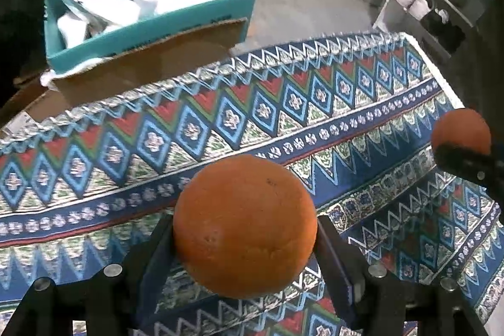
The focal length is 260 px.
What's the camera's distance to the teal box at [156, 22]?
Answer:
0.324 metres.
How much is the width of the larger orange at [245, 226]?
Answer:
0.056 metres.
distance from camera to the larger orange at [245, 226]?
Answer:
0.086 metres.
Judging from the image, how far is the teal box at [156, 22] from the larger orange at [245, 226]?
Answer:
0.339 metres.
